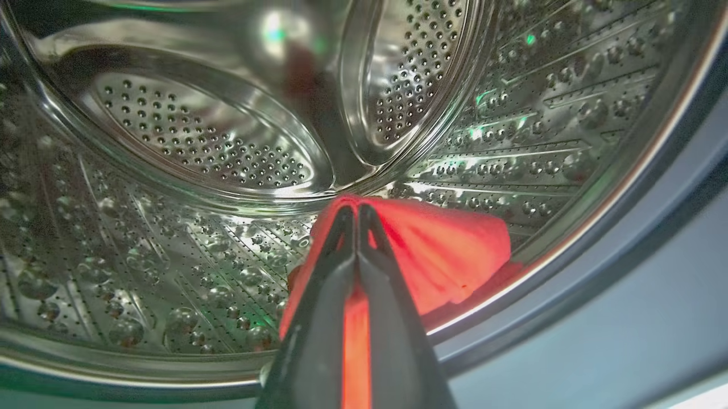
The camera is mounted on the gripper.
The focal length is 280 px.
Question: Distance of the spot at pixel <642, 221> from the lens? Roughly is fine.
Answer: 15 cm

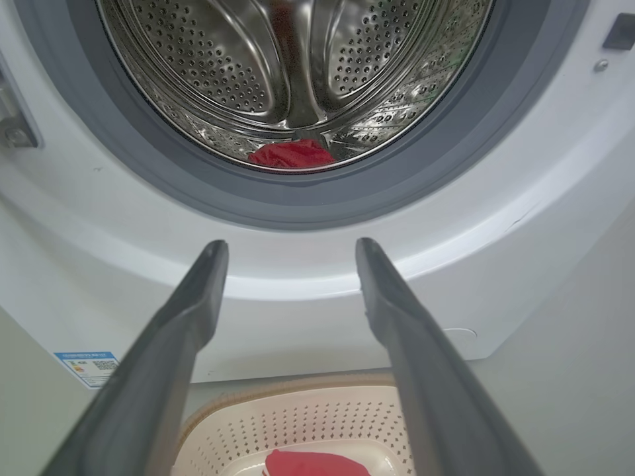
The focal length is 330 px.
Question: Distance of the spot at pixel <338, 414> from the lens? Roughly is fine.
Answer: 40 cm

